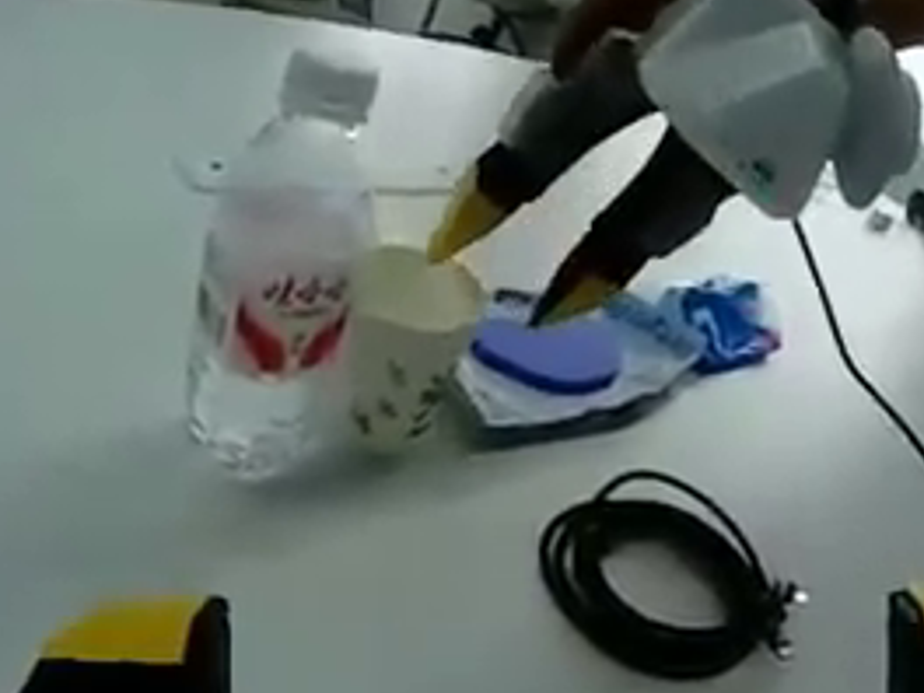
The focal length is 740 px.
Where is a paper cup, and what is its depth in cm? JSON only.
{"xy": [418, 306], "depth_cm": 32.0}
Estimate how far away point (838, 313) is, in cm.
79.2
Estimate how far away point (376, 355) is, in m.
0.296
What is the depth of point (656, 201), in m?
0.315
